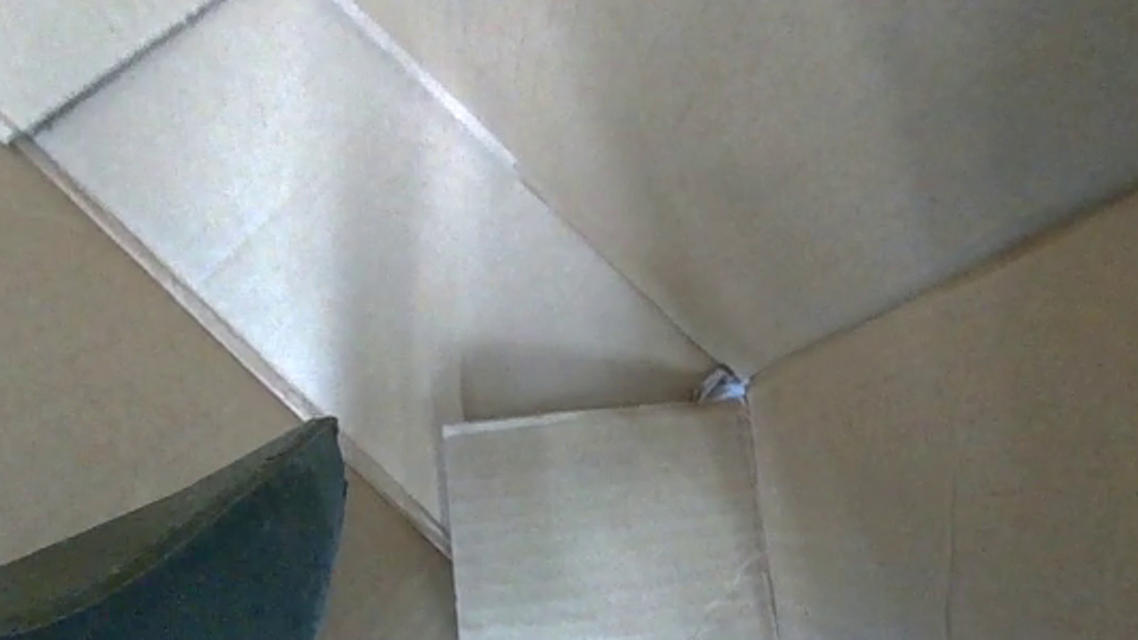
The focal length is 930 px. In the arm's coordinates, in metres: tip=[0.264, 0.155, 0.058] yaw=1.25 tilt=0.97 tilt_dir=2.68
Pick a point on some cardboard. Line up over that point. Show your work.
Cardboard: pixel (606, 527)
Where the gripper would land: (568, 428)
Offset right in the image ≈ 0.008 m
Offset up in the image ≈ -0.021 m
Image right, in the arm's axes = (cos(yaw), sin(yaw)) = (cos(1.25), sin(1.25)) = (0.315, 0.949)
Image up, in the arm's axes = (-sin(yaw), cos(yaw)) = (-0.949, 0.315)
Move = offset right * image right + offset up * image up = 0.008 * (0.315, 0.949) + (-0.021) * (-0.949, 0.315) = (0.022, 0.001) m
Goal = tip + move = (0.264, 0.155) + (0.022, 0.001) = (0.286, 0.156) m
Length of the move = sqrt(0.022^2 + 0.001^2) = 0.022 m
Lined up already (within 0.02 m)? 0.022 >= 0.02, so no
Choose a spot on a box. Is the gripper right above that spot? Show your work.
Box: pixel (58, 298)
Where the gripper would land: (568, 428)
Offset right in the image ≈ -0.100 m
Offset up in the image ≈ 0.026 m
Image right, in the arm's axes = (cos(yaw), sin(yaw)) = (cos(1.25), sin(1.25)) = (0.315, 0.949)
Image up, in the arm's axes = (-sin(yaw), cos(yaw)) = (-0.949, 0.315)
Move = offset right * image right + offset up * image up = -0.100 * (0.315, 0.949) + 0.026 * (-0.949, 0.315) = (-0.056, -0.087) m
Goal = tip + move = (0.264, 0.155) + (-0.056, -0.087) = (0.208, 0.068) m
Length of the move = sqrt((-0.056)^2 + (-0.087)^2) = 0.103 m
Lined up (within 0.02 m)? 0.103 >= 0.02, so no
